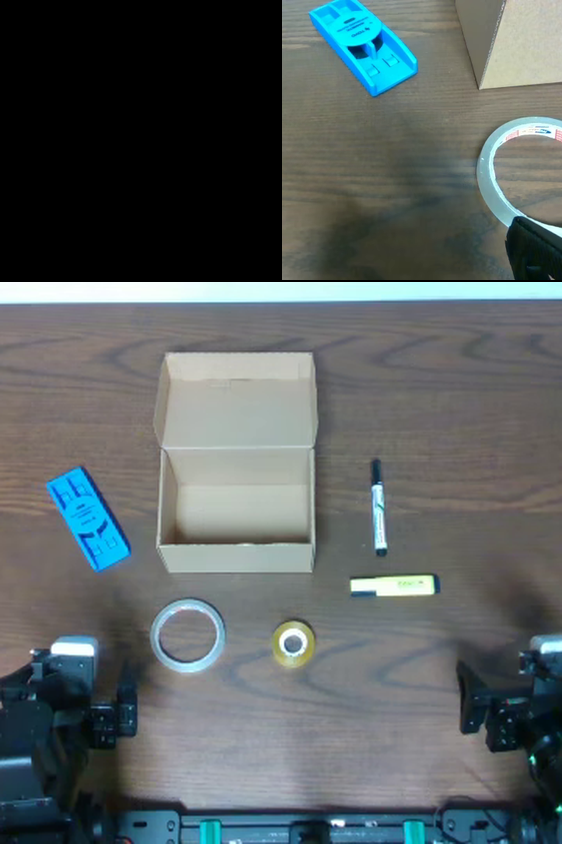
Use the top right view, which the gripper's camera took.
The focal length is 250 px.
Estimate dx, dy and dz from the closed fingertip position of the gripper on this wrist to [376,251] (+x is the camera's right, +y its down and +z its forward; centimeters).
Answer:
(-1.7, 4.2, 7.3)

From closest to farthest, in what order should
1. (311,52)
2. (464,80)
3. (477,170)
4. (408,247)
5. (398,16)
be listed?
(408,247)
(477,170)
(464,80)
(311,52)
(398,16)

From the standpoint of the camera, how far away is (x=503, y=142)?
21.1cm

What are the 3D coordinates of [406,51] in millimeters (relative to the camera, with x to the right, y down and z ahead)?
(-15, -82, 235)

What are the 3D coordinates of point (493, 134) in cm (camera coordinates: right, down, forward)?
(5.4, -0.4, 20.4)

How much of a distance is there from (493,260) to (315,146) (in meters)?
0.158

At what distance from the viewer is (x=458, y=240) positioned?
173 millimetres

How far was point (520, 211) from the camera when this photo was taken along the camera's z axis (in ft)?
0.606

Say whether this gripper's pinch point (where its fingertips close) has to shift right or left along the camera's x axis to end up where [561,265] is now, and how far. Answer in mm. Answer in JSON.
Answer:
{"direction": "right", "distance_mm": 52}

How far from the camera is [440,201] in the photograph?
0.611ft

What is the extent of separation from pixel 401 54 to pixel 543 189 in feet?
0.539

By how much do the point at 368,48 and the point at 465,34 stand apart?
103mm

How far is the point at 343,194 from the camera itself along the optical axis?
0.611ft

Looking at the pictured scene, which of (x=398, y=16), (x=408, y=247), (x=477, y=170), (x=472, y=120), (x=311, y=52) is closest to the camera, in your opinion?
(x=408, y=247)

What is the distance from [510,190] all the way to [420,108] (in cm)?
9.8

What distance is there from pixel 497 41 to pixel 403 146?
106mm

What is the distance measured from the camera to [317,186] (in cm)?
18.9

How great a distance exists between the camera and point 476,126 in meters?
0.219

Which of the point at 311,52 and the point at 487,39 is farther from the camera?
the point at 311,52

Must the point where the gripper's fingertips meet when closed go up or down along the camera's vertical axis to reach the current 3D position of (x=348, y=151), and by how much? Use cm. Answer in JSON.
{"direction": "up", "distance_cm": 2.4}

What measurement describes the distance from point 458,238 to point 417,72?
155 millimetres

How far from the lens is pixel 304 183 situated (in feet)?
0.621

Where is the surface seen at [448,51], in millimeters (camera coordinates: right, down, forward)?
(26, -91, 265)

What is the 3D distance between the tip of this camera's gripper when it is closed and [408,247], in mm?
85

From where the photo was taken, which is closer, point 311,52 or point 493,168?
point 493,168

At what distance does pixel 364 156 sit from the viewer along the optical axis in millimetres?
203

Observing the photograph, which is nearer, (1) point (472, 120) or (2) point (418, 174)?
(2) point (418, 174)
